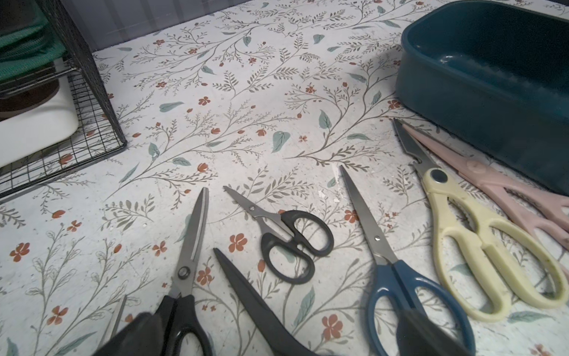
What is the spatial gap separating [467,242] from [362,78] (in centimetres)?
22.7

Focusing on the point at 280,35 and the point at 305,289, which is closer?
the point at 305,289

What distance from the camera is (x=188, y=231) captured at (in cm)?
22.0

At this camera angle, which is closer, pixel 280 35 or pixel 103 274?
pixel 103 274

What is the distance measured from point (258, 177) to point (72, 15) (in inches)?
17.72

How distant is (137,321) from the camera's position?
0.273ft

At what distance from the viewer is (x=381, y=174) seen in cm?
25.2

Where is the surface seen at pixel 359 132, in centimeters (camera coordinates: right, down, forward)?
(8.5, -4.8, 28.6)

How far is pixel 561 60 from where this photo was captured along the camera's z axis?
286 mm

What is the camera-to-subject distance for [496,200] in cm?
23.0

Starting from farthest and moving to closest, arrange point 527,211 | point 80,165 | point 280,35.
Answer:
point 280,35 → point 80,165 → point 527,211

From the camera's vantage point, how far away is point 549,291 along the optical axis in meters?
0.188

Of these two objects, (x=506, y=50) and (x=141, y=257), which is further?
(x=506, y=50)

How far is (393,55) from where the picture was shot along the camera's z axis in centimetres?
37.3

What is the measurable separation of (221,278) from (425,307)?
153 millimetres

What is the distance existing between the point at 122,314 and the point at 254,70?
31.7 cm

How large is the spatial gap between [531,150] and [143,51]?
0.521 metres

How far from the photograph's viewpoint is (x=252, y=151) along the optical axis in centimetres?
27.7

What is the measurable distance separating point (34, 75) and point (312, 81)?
29.6 centimetres

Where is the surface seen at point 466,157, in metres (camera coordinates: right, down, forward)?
(0.183, -0.019, 0.259)

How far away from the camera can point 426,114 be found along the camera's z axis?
0.945ft

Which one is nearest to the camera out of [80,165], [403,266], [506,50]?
[403,266]

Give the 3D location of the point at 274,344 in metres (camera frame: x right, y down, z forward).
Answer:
(-0.007, 0.105, 0.167)
